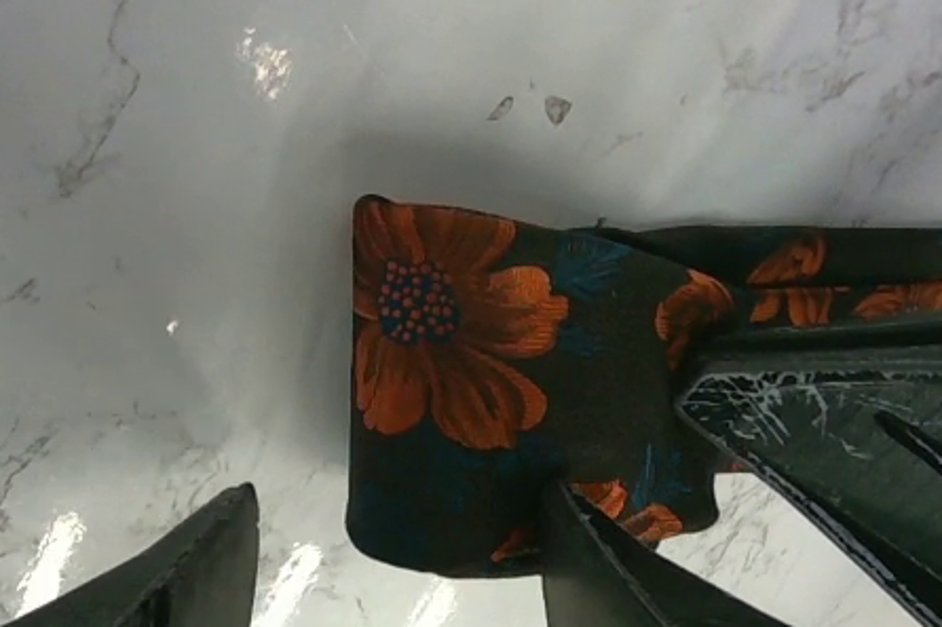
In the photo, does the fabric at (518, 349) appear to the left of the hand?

no

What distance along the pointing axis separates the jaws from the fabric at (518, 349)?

approximately 1.7 cm

